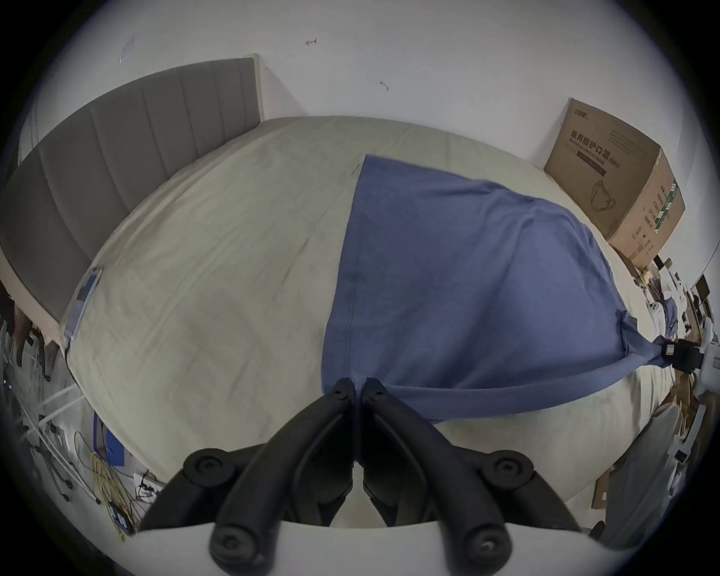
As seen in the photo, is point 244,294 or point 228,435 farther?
point 244,294

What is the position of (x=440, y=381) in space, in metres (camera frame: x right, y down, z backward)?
(0.063, 0.073, -0.150)

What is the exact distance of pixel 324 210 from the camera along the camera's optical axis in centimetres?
27.6

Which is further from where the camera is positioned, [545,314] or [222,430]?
[545,314]

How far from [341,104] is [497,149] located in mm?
751

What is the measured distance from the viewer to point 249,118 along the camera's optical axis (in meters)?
0.66

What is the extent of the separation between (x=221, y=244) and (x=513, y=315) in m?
0.35

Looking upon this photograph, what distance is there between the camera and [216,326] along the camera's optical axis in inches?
6.57

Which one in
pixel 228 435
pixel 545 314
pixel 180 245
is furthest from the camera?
pixel 180 245

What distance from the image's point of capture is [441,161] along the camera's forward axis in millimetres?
442

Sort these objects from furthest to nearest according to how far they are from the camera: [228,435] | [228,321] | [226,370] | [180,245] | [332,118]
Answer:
[332,118] → [180,245] → [228,321] → [226,370] → [228,435]

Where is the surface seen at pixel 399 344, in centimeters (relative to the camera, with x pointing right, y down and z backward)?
(3.2, 4.5, -16.7)

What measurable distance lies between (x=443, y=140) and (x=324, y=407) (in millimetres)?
854

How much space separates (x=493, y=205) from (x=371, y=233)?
0.25m

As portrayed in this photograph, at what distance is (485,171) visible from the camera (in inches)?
17.87

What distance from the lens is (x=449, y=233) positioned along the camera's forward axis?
263 millimetres

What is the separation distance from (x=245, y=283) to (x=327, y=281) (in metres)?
0.09

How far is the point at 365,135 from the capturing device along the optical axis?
0.53 metres

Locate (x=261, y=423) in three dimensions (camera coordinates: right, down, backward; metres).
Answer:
(-0.072, 0.098, -0.125)

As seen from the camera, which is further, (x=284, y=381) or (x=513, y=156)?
(x=513, y=156)

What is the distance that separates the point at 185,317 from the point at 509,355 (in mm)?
320

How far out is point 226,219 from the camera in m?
0.26

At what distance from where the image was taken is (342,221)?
263 mm
